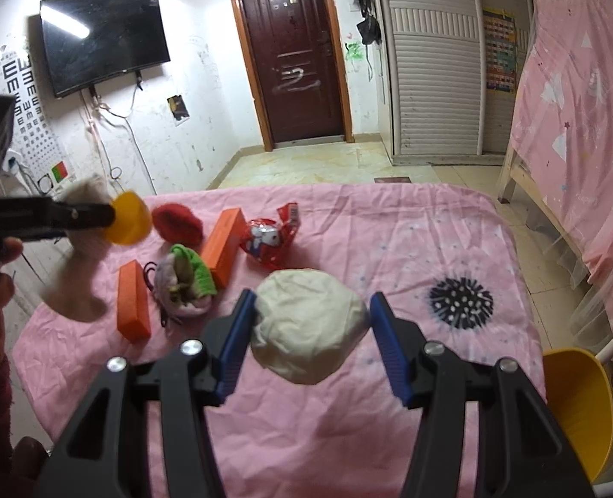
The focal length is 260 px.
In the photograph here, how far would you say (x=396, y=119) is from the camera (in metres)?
1.675

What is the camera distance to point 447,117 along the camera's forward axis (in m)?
1.582

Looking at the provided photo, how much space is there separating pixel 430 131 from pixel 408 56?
1.974 ft

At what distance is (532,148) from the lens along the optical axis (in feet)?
3.132

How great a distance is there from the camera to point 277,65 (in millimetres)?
2052

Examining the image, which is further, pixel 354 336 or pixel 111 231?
pixel 111 231

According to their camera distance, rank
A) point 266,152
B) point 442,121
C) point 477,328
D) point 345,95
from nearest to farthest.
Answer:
point 477,328 < point 442,121 < point 345,95 < point 266,152

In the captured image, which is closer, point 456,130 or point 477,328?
point 477,328

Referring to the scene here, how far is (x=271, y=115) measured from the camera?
7.800 ft

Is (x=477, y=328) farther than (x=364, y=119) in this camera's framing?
No

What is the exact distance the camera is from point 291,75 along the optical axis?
2.112 metres

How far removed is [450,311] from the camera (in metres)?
0.169

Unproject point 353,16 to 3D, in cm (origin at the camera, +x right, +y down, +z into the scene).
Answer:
(39.5, -197.2, 157.2)

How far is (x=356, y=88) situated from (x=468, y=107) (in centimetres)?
104.2

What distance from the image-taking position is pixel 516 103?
0.963 meters

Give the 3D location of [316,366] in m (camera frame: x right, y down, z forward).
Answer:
(0.003, 0.044, 0.092)

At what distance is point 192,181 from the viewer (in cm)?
180.2

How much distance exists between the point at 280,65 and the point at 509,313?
2.631 metres

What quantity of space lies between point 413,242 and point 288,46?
2.542 m

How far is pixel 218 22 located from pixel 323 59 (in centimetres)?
109.1

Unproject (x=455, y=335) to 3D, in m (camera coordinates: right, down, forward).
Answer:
(0.101, 0.060, 0.153)

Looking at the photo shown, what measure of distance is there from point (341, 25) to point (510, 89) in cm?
152.1

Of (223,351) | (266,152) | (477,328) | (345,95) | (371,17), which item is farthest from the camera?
(266,152)
